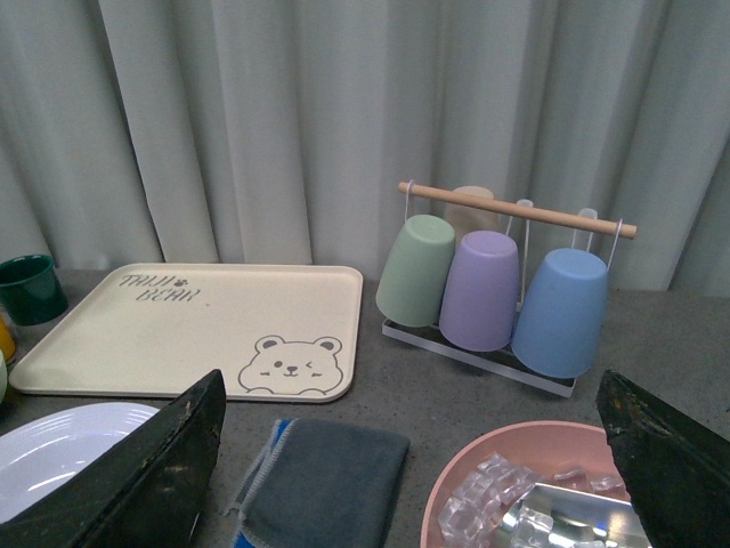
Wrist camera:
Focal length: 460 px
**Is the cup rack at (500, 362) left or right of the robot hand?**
right

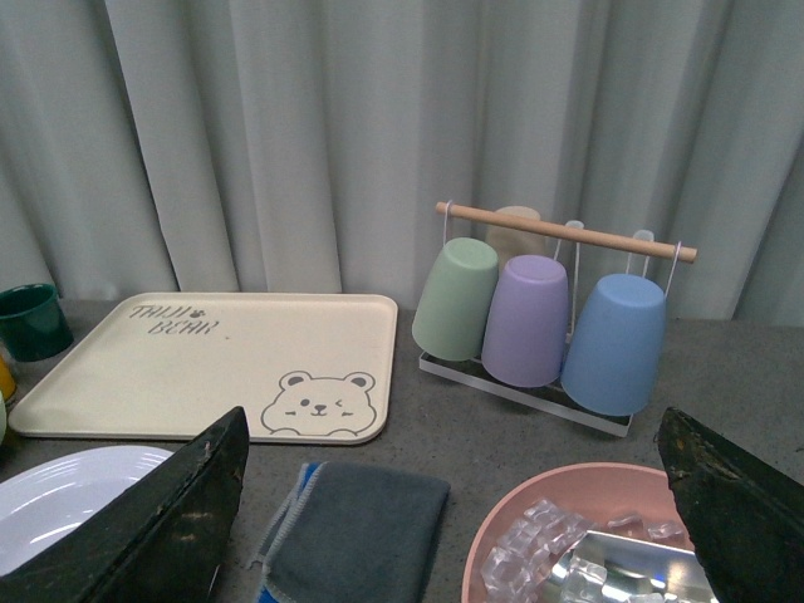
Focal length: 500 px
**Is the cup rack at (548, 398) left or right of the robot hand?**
right

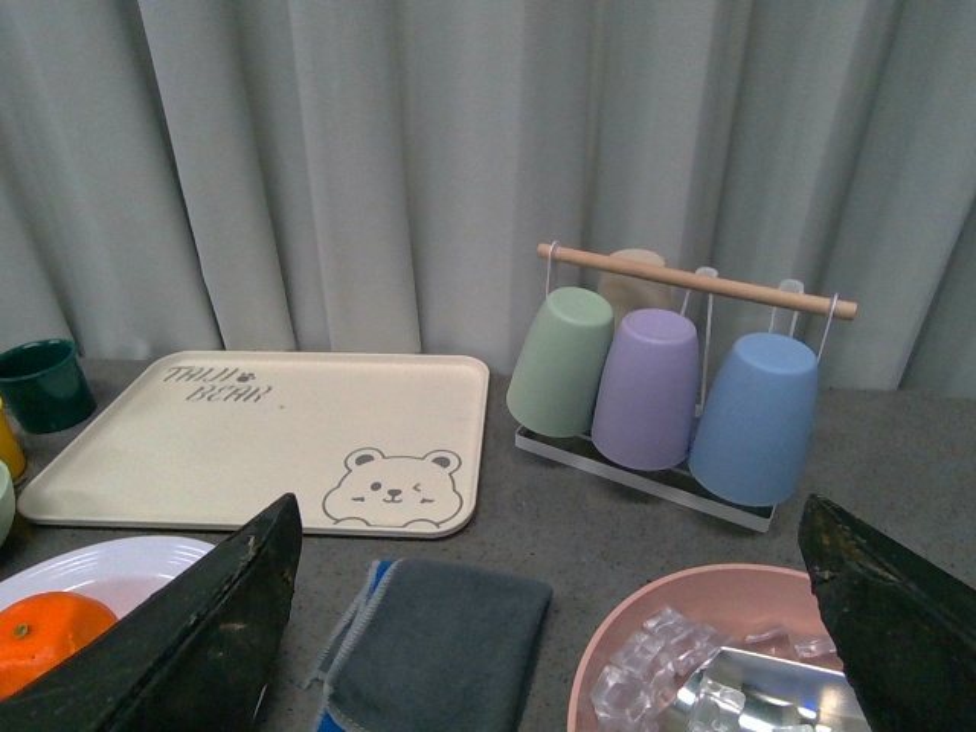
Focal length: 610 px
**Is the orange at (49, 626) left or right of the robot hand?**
left

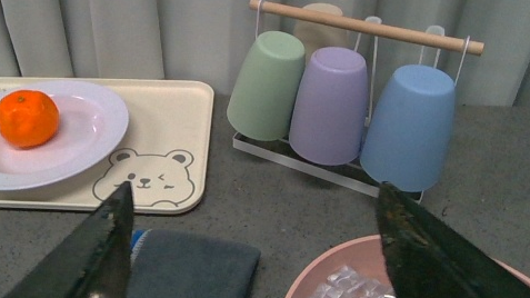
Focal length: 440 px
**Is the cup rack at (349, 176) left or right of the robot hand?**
right

